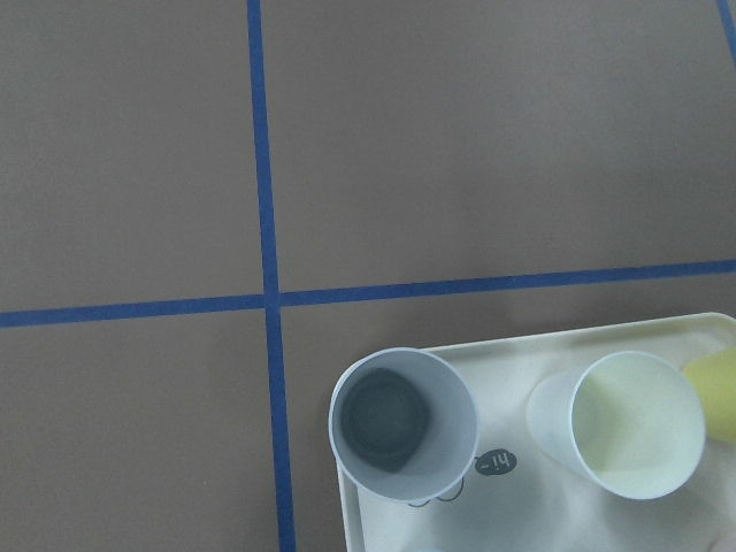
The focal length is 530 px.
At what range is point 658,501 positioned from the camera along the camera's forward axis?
1.166 feet

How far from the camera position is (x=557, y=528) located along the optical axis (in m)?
0.345

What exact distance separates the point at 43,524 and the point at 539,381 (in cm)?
32.3

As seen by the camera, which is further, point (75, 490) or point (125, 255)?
point (125, 255)

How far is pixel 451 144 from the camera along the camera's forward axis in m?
0.400

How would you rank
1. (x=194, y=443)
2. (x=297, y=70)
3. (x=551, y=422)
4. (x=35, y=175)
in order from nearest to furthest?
(x=551, y=422) → (x=194, y=443) → (x=35, y=175) → (x=297, y=70)

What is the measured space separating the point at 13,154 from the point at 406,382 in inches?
12.06

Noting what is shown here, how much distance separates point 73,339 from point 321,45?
10.73 inches

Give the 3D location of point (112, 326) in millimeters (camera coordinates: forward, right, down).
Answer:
(344, -165, 30)

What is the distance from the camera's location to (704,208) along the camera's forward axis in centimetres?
41.2

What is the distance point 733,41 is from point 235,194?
43.5 centimetres

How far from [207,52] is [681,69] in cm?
37.9

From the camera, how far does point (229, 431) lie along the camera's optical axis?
0.338 metres

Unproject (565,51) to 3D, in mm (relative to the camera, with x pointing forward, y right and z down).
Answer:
(430, 158, -184)

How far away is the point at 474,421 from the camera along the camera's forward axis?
0.273 m

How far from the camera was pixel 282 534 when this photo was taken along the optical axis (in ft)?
1.077

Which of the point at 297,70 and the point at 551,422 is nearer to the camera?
the point at 551,422

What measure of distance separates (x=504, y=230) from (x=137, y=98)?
0.279m

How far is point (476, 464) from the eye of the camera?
349 millimetres

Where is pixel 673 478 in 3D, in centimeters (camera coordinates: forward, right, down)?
(28.0, 16.0, 10.5)

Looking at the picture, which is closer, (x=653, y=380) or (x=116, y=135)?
(x=653, y=380)

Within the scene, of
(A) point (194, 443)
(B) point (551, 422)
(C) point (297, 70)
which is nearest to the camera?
(B) point (551, 422)

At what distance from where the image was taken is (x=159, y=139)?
37.5 cm
